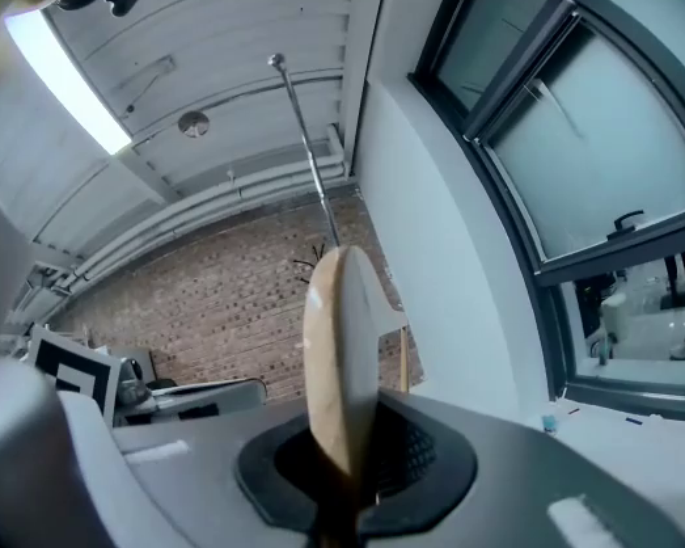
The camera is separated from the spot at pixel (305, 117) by 1496 mm.
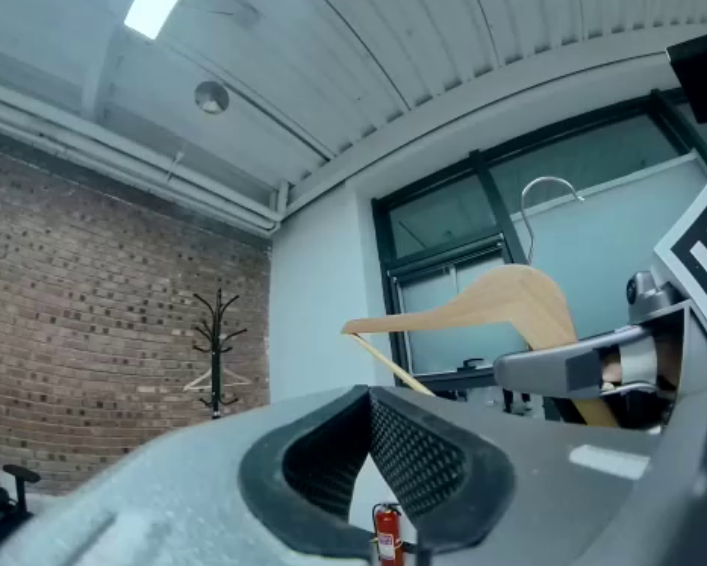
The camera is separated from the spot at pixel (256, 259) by 2114 mm.
